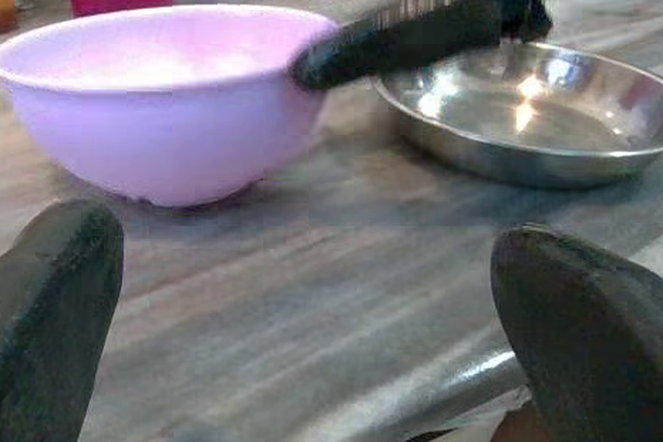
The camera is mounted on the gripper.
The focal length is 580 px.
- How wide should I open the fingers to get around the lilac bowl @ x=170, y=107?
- roughly 11.1 cm
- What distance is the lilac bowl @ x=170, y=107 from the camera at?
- roughly 18.0 cm
